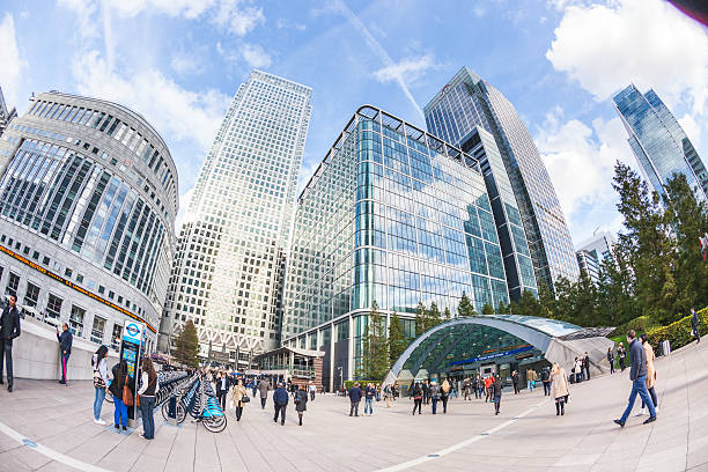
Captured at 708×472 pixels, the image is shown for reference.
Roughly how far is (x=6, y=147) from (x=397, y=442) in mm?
73196

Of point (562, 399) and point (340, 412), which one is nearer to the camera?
point (562, 399)

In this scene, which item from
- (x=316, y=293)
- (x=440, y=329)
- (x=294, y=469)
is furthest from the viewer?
(x=316, y=293)

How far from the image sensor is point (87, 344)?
1966 cm

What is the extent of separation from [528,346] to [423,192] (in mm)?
41621

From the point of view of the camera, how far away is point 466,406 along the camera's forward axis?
22.4 meters

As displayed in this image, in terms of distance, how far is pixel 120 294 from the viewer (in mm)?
56719

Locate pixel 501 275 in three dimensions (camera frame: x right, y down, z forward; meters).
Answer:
(31.69, 8.57, 74.50)

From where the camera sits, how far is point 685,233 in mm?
26297

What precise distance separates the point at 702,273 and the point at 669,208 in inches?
258

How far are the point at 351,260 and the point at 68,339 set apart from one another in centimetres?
4463

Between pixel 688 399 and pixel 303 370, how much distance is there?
63.1m

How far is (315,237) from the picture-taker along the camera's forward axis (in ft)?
249

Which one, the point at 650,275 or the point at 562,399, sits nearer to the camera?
the point at 562,399

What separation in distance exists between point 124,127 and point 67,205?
66.4ft

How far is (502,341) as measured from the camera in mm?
32750

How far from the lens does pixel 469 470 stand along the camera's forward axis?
21.9 feet

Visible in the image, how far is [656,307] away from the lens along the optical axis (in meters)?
24.9

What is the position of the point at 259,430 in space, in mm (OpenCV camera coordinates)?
(-3411, 7053, 12547)

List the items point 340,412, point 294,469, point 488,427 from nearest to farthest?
point 294,469
point 488,427
point 340,412

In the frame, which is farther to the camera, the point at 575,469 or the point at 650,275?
the point at 650,275

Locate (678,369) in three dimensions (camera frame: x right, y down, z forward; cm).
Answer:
(1267, 522, 1354)

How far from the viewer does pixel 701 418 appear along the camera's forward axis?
6.19m
